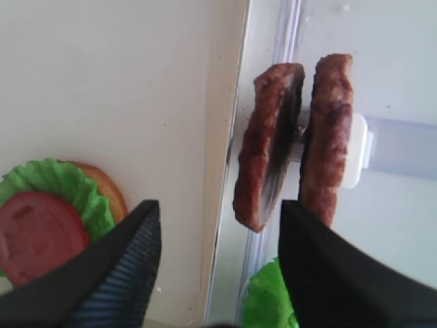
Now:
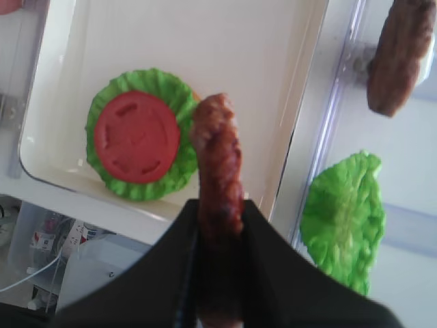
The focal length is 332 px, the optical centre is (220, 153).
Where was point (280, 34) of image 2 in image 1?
[196, 102]
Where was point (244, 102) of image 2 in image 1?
[165, 186]
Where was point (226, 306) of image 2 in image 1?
moved
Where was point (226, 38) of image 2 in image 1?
[134, 111]
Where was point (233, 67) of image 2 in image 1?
[147, 145]
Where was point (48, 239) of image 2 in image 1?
hidden
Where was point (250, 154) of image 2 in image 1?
[180, 246]
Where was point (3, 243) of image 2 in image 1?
hidden
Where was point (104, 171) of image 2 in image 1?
[11, 282]
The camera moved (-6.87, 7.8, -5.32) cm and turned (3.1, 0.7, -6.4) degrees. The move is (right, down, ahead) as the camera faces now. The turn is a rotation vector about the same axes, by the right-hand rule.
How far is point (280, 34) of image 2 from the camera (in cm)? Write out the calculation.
Same point in image 1: (196, 102)
Lens distortion: small
With the camera's turn undone = (196, 102) rotated by (-3.1, -0.7, 6.4) degrees = (197, 118)
Shift in y = 118 - 34 = 84 px
Pixels from centre = 118 - 153 = -35 px
Depth = (focal length · move down - pixels from centre · move ahead) / shift = (332 · 7.8 - (-35) · (-5.32)) / 84 = (2589.6 - 186.2) / 84 = 2403.4 / 84 = 28.6 cm
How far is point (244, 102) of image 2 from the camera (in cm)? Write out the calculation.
Same point in image 1: (165, 186)
Lens distortion: small
With the camera's turn undone = (165, 186) rotated by (-3.1, -0.7, 6.4) degrees = (156, 198)
Shift in y = 198 - 102 = 96 px
Pixels from centre = 198 - 153 = 45 px
Depth = (focal length · move down - pixels from centre · move ahead) / shift = (332 · 7.8 - 45 · (-5.32)) / 96 = (2589.6 - (-239.4)) / 96 = 2829 / 96 = 29.5 cm
